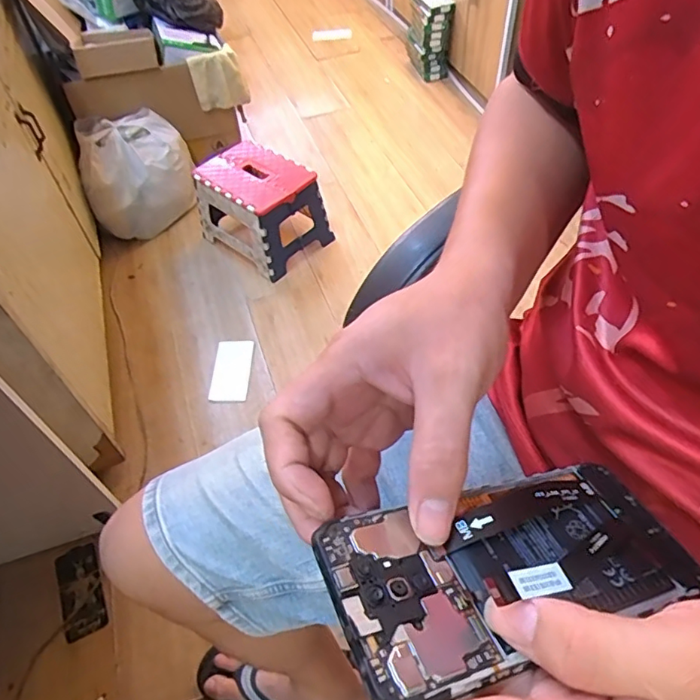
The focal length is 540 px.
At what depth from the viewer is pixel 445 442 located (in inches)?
8.63

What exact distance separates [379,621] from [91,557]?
976 millimetres

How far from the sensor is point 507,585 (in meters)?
0.191

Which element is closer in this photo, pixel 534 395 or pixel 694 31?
pixel 694 31

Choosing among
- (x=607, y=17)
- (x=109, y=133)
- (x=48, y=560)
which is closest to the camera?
(x=607, y=17)

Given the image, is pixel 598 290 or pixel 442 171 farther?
pixel 442 171

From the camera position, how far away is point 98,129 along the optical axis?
1.490 meters

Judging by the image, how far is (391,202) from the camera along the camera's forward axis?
159.5cm

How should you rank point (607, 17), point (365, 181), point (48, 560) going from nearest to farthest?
point (607, 17) → point (48, 560) → point (365, 181)

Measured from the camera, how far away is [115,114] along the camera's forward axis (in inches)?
59.30

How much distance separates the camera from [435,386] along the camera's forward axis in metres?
0.230

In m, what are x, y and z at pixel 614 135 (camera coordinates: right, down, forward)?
(0.121, -0.098, 0.248)

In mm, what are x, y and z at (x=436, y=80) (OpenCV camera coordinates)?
(317, -994, 1999)

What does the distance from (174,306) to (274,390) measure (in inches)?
14.96

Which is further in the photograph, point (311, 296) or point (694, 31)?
point (311, 296)

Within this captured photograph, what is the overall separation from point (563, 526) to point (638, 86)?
0.190 m

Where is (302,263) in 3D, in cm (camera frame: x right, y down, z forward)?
(-12.7, -22.8, 143.8)

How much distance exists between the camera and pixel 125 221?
1.469m

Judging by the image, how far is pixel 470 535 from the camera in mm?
223

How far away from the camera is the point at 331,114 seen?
1.895m

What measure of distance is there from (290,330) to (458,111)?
1.107 meters

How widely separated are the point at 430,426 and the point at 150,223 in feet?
4.875

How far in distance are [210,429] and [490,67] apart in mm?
1407
